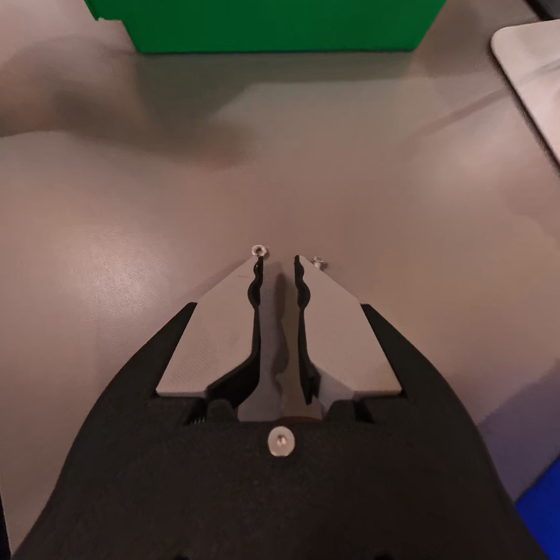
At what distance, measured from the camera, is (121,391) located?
0.063m

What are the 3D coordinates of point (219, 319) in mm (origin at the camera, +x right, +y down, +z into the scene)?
(-22, 15, 87)

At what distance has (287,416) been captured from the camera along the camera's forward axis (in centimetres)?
15.5

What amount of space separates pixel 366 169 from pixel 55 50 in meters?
0.294

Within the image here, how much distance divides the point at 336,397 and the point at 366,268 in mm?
132

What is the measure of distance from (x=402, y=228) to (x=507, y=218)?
0.094 metres

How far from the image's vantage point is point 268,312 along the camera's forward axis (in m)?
0.169

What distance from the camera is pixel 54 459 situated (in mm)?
141

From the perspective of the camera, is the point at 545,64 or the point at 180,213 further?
the point at 545,64

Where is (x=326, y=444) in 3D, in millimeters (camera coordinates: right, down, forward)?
(10, 34, 49)

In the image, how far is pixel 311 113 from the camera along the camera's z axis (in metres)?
0.211

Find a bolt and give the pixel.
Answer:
(320,262)

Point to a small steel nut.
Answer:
(260,250)

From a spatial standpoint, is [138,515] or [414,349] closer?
[138,515]

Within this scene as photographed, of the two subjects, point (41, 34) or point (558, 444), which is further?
point (41, 34)

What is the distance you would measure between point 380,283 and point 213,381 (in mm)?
151

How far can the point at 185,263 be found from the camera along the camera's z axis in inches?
6.83

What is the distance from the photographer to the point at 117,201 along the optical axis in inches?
7.11

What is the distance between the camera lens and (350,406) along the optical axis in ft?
0.195
